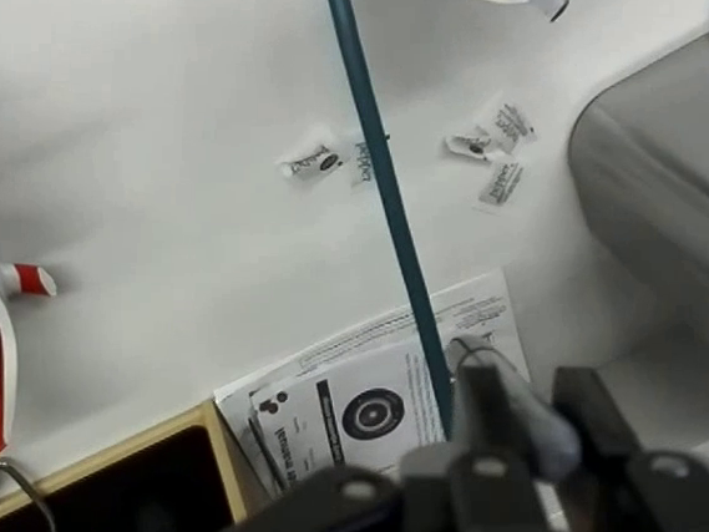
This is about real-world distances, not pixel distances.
If I drew a straight line from point (x=303, y=47) to point (x=542, y=364), how long would it be? Roughly is fine.
299 mm
Okay, point (x=542, y=364) versus point (x=102, y=310): which one's closer to the camera?
Point (x=102, y=310)
At what distance from the camera does point (x=334, y=227) appear? Roughly is fine.
540 mm
Determine whether point (x=667, y=107) is located at a distance greater than 740 mm from the camera.
No
Estimate the camera's range to point (x=148, y=344). Roughly is fine.
539 mm
Estimate, in the real 3D scene, the distance from point (x=667, y=107) to point (x=102, y=310). Roughly is fine.
333 mm
Find the distance between point (x=303, y=47) and the camera. Roughly is fine.
481 mm
I need to know: is point (x=526, y=99) over 300 mm from the camera?
Yes
